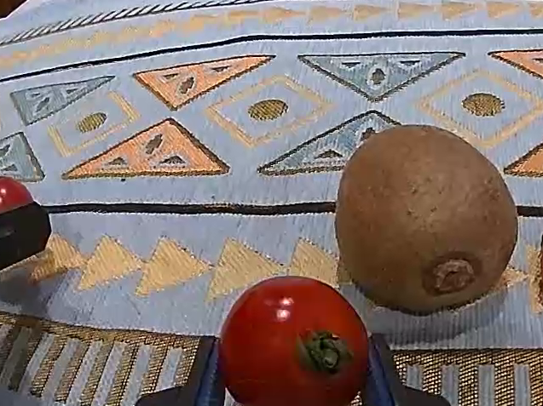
Q: Width across the brown kiwi at (424, 212), please. [cm] Number only.
A: 5.2
Q: What's the z-distance of the brown kiwi at (424, 212) from the camera in cm? Number only.
A: 13.4
